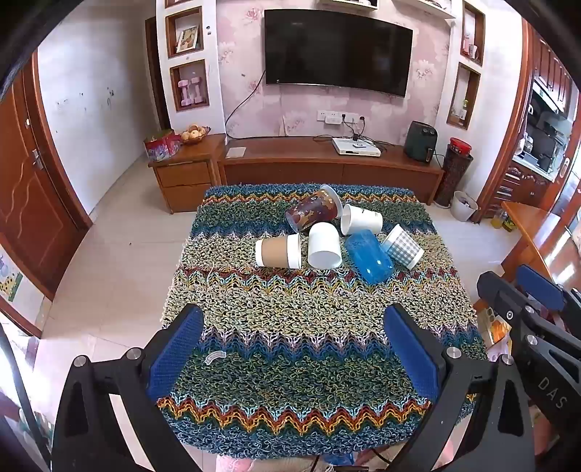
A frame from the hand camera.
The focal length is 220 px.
sensor-to-spot at pixel x=302, y=99 distance: 1.4 m.
estimated depth of the spot at pixel x=132, y=85: 1.6 m.
depth to the spot at pixel x=454, y=102: 1.2 m.
closer to viewer the spot at pixel x=387, y=196 vs the spot at pixel x=136, y=137: The spot at pixel x=387, y=196.
farther one between the spot at pixel x=321, y=153 and the spot at pixel x=185, y=280: The spot at pixel x=321, y=153.
